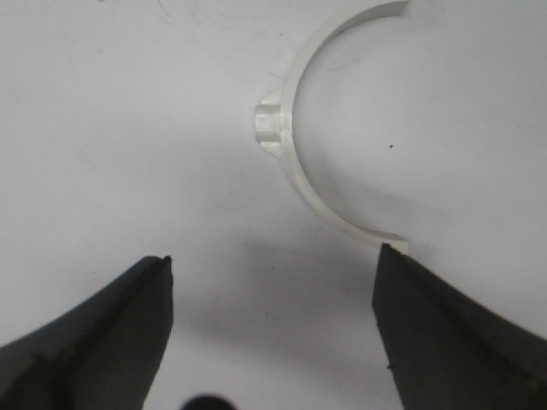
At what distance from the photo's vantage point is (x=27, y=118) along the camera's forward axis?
21.1 cm

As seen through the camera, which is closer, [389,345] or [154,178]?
[389,345]

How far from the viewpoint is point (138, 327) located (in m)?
0.093

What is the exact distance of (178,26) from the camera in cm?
21.1

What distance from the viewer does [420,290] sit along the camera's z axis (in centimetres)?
9.5

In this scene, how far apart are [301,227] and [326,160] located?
37mm

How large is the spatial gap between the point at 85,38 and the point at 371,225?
6.77 inches

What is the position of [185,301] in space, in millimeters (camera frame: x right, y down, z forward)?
(-45, 59, 214)

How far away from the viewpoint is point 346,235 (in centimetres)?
20.3

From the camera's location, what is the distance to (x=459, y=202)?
0.703 feet

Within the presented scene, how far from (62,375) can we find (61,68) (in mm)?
186

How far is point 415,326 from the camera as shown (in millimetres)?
96

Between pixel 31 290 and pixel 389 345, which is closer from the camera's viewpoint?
pixel 389 345

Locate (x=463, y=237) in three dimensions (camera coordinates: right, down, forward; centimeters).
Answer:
(9.6, 2.6, 21.5)

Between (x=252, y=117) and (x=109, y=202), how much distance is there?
3.30 inches

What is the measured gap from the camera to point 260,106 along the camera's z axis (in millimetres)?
212

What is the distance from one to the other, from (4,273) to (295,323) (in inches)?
5.87

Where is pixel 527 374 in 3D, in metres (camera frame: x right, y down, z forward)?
(0.037, 0.027, 0.061)

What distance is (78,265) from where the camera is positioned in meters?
0.214

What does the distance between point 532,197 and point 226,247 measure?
0.515ft
